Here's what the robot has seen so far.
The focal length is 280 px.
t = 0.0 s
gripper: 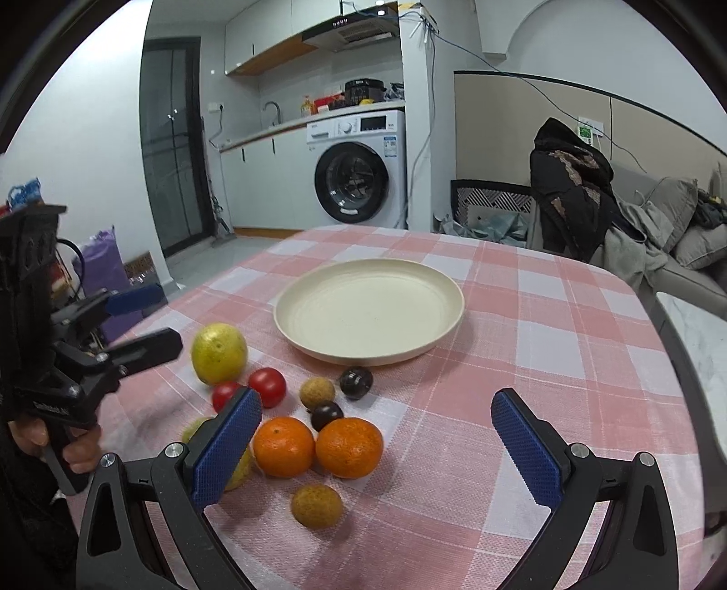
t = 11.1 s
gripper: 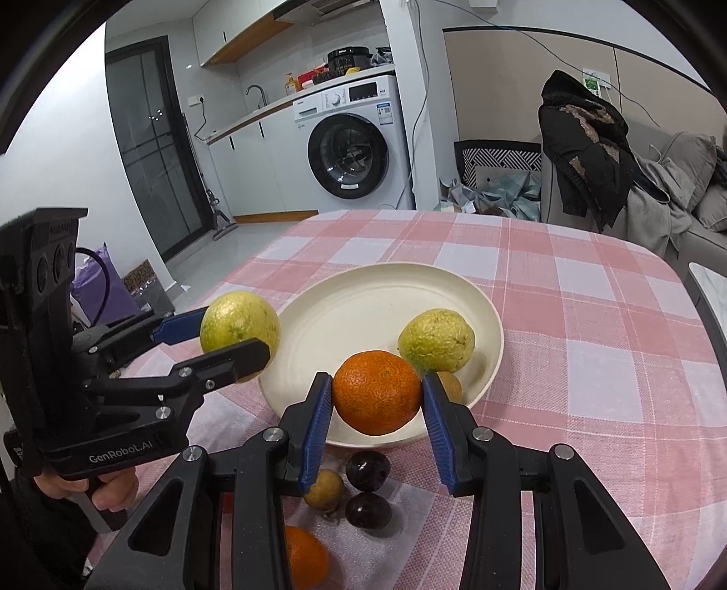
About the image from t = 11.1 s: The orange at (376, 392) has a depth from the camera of 10.7 centimeters.
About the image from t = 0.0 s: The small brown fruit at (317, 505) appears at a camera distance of 11.7 centimeters.
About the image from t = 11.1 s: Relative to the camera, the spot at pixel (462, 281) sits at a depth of 25.0 centimeters.
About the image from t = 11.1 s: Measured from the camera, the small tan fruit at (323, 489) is 13.3 centimeters away.
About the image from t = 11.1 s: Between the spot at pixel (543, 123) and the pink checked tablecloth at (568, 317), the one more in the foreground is the pink checked tablecloth at (568, 317).
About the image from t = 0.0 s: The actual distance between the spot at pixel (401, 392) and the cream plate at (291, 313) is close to 15.6 centimeters.
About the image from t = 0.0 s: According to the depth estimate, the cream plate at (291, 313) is 30.2 centimeters from the camera.
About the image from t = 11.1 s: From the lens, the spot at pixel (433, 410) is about 9.6 centimeters away.
